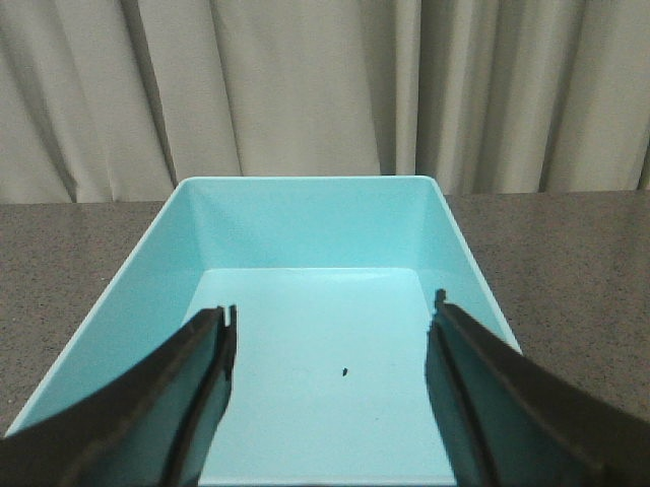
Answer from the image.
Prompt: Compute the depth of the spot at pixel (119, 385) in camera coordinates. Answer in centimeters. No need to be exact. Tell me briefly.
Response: The depth of the spot at pixel (119, 385) is 8 centimeters.

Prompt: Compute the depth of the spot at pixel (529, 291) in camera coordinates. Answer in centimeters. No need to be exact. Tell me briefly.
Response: The depth of the spot at pixel (529, 291) is 48 centimeters.

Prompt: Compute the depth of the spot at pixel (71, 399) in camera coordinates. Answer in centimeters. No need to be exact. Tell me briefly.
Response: The depth of the spot at pixel (71, 399) is 27 centimeters.

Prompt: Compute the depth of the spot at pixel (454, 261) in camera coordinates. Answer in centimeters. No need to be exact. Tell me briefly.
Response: The depth of the spot at pixel (454, 261) is 37 centimeters.

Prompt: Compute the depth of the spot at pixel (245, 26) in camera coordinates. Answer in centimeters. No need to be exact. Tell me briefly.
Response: The depth of the spot at pixel (245, 26) is 59 centimeters.

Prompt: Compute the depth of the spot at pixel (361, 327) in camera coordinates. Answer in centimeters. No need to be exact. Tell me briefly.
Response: The depth of the spot at pixel (361, 327) is 43 centimeters.

